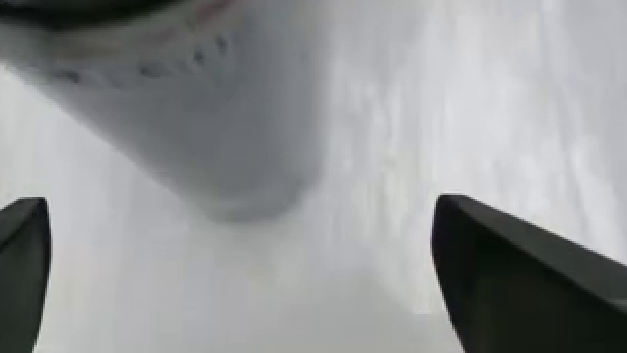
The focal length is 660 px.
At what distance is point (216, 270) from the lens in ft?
0.700

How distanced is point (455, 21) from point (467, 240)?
5.58 inches

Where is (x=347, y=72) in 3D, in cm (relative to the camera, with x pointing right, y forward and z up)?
(1.1, 22.5, 3.5)

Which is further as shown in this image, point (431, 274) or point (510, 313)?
point (431, 274)

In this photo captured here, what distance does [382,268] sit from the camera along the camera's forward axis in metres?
0.213

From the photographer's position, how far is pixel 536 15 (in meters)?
0.228

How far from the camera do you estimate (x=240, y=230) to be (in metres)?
0.216

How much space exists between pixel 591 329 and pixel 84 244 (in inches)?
6.82

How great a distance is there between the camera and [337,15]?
0.754ft

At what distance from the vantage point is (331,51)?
8.94 inches

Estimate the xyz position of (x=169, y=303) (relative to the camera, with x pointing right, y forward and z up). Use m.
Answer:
(-0.047, 0.211, -0.041)

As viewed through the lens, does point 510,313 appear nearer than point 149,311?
Yes

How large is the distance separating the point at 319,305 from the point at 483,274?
117 mm

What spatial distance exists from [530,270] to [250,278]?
0.134 metres

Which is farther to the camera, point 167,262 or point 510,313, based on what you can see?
point 167,262

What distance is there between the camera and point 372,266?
0.213 meters

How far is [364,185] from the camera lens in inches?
8.58

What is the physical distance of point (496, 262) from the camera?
0.314 feet

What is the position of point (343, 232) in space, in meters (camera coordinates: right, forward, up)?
(0.008, 0.215, -0.017)

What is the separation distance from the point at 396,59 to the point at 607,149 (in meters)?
0.068

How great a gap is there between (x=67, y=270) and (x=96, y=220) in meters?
0.019
